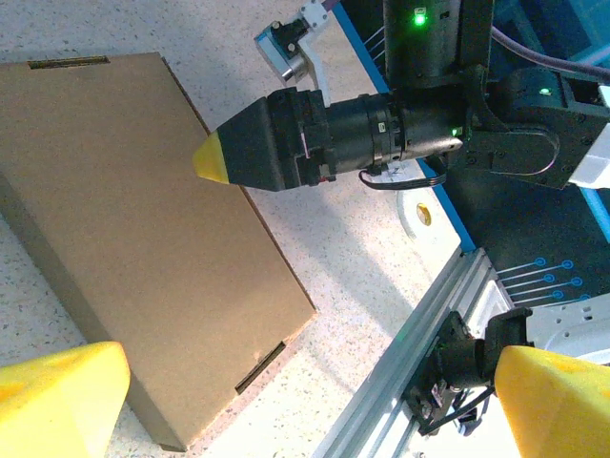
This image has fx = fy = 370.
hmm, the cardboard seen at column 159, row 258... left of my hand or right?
Going by the photo, left.
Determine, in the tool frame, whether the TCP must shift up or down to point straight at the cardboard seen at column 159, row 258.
You'd move down.
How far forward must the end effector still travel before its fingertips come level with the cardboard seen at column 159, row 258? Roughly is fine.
Around 16 cm forward.
